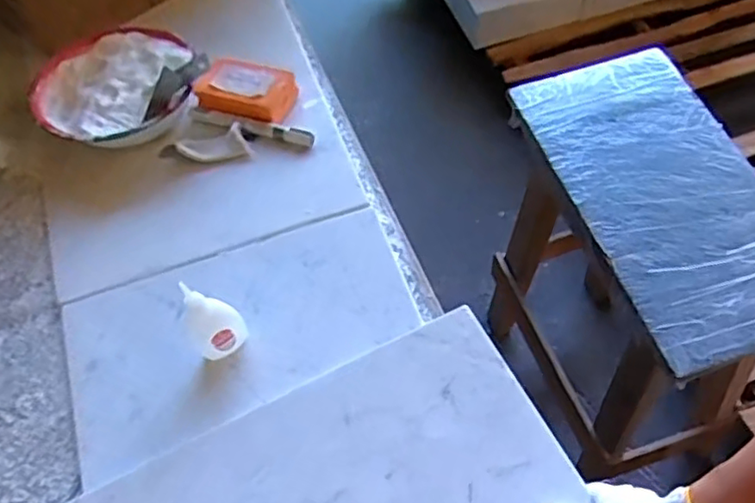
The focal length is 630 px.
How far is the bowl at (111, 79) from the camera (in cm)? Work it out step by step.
Edge pixels: (29, 99), (180, 99)
Actual size: about 16.5 cm
Size in the image = 180 - 29 = 151 px
Depth = focal length * actual size / size in the image = 630 * 16.5 / 151 = 68.8 cm
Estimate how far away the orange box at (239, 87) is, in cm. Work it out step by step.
Edge pixels: (194, 82), (296, 103)
Actual size: about 11.5 cm
Size in the image = sqrt((296 - 194)^2 + (103 - 82)^2) = 104 px
Depth = focal length * actual size / size in the image = 630 * 11.5 / 104 = 69.7 cm
